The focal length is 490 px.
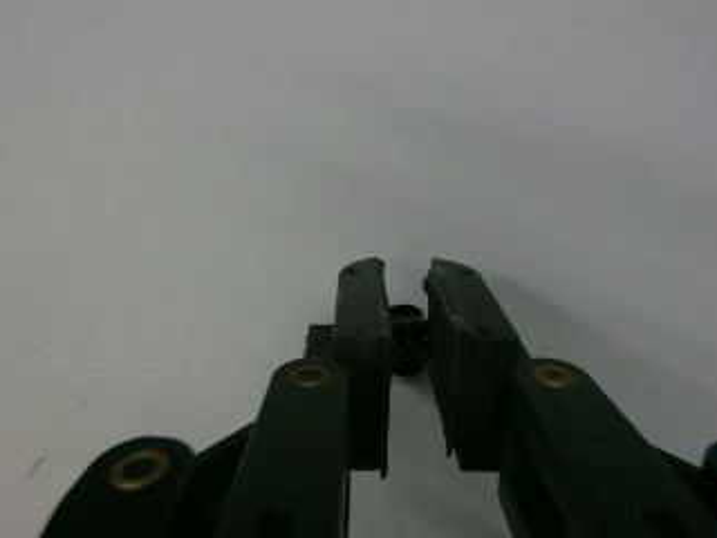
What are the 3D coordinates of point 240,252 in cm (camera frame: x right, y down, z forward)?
(-3.1, -0.4, 13.0)

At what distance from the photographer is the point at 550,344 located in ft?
0.368

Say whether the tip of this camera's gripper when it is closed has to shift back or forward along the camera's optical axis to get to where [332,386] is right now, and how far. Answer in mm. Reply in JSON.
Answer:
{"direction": "back", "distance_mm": 45}

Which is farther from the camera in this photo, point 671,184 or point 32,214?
point 32,214

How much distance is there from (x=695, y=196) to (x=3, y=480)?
18.5 centimetres

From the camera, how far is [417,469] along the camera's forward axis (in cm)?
10.9

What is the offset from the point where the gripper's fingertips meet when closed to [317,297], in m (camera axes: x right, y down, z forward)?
(-0.021, 0.001, 0.011)

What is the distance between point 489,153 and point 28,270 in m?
0.132

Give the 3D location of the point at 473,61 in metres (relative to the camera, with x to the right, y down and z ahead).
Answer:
(0.033, -0.059, 0.137)

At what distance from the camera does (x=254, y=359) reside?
121 millimetres

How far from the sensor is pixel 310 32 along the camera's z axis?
0.148 meters

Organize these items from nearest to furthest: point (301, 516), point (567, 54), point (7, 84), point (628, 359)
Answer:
point (301, 516)
point (628, 359)
point (567, 54)
point (7, 84)

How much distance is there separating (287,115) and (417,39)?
4.4 cm

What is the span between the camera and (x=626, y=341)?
11.0 cm

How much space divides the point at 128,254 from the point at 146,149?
0.108ft

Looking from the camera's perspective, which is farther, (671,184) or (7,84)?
(7,84)

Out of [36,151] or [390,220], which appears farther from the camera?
[36,151]

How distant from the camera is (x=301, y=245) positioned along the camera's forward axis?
128 millimetres

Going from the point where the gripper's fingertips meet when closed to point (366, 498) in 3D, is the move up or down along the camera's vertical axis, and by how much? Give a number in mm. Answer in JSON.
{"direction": "down", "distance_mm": 45}

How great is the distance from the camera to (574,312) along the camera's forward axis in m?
0.113

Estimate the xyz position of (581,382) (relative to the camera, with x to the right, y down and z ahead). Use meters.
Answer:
(0.031, 0.016, 0.067)

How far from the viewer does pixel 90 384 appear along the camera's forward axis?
0.411ft

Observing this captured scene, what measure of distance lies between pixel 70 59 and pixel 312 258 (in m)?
0.110

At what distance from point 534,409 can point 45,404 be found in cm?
12.2

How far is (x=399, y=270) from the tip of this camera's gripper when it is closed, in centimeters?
1.2

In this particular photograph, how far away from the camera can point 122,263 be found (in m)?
0.134

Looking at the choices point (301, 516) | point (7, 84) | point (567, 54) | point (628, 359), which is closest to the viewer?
point (301, 516)
